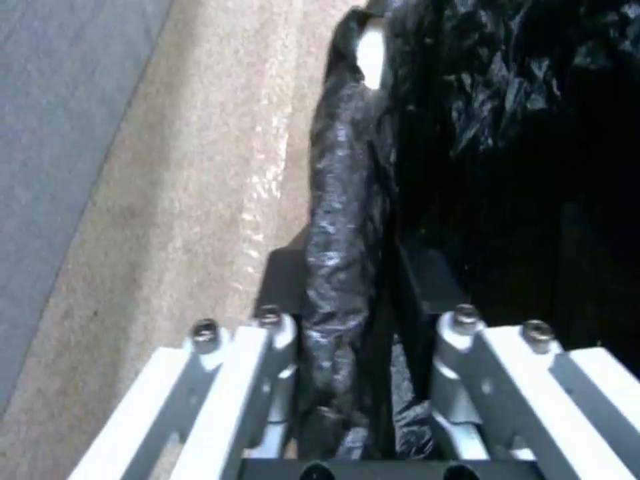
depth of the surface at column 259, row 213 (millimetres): 376
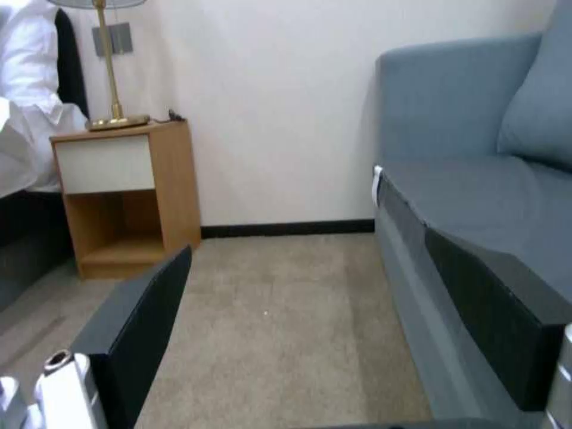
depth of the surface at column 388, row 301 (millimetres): 911
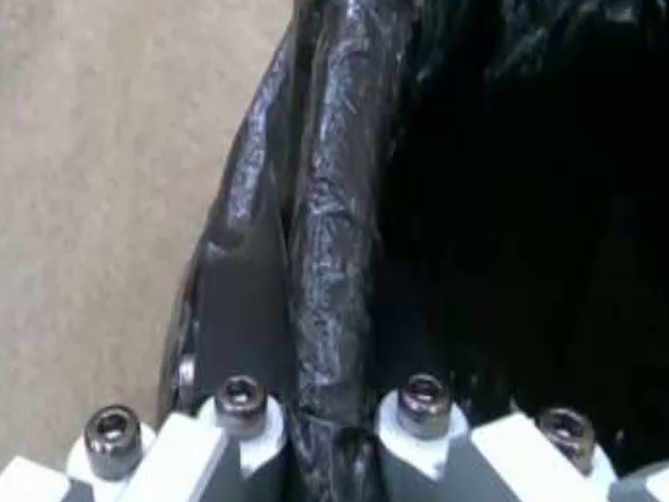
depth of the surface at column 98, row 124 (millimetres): 498
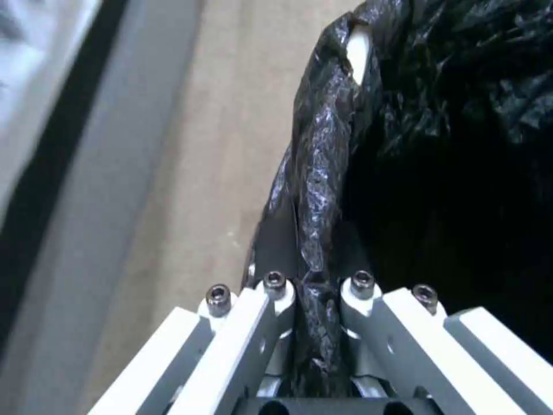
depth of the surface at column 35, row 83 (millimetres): 269
